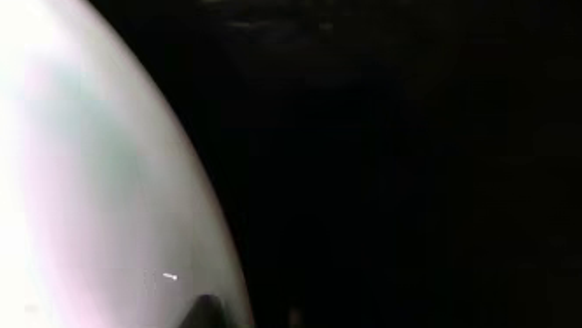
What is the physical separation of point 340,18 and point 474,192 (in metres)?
0.036

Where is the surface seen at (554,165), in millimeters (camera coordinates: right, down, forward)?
(43, 0, 97)

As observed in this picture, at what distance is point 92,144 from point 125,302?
28 millimetres

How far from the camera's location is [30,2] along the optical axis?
0.093 m

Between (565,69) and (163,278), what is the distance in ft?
0.245

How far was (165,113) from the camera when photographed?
3.78 inches

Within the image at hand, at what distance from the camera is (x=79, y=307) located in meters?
0.099

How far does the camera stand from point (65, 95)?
0.094 metres

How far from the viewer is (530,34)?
0.311 feet

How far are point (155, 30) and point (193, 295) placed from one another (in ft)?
0.152

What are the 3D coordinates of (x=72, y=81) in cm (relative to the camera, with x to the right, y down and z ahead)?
(-3.7, -1.4, 9.4)

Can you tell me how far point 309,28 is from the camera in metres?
0.096

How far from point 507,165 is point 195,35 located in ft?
0.186

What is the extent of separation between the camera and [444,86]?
0.096 meters

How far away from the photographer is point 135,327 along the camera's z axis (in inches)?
3.87

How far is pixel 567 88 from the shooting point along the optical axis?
95 mm

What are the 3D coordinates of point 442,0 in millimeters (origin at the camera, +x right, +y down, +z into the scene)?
(25, -27, 95)
